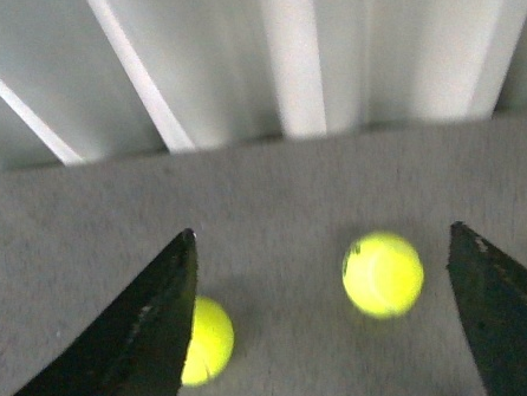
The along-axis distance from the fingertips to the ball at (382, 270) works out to 22.8 cm.
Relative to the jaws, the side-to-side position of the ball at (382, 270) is 9.1 cm to the right.
